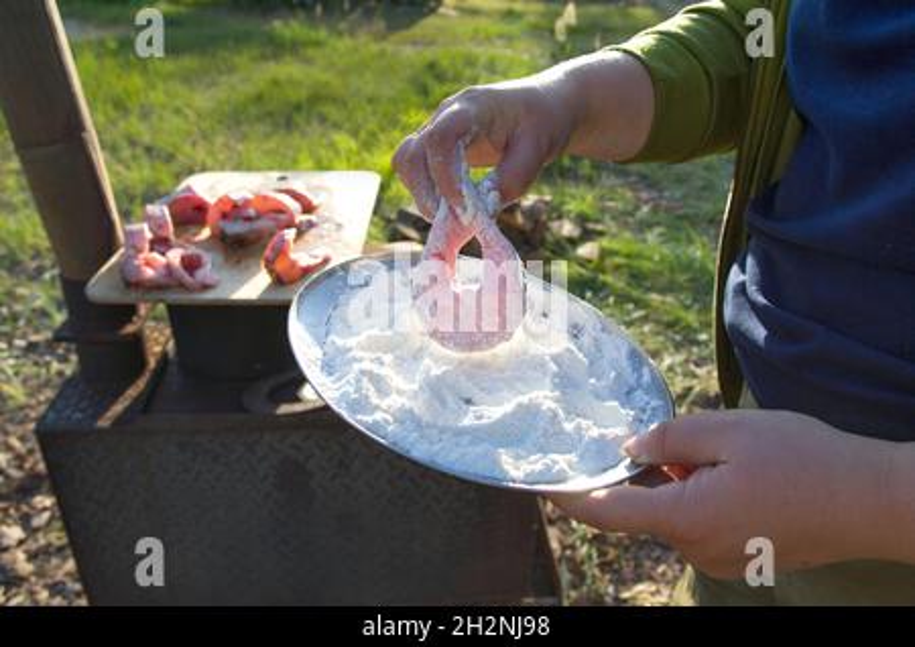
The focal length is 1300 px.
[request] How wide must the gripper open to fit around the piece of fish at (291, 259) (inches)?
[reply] 2.0 inches
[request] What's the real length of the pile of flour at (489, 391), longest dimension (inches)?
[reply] 8.3 inches
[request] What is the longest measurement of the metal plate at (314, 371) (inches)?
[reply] 10.0 inches
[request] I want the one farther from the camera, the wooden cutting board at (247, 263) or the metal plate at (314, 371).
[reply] the wooden cutting board
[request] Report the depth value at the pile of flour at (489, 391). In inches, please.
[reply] 31.8 inches
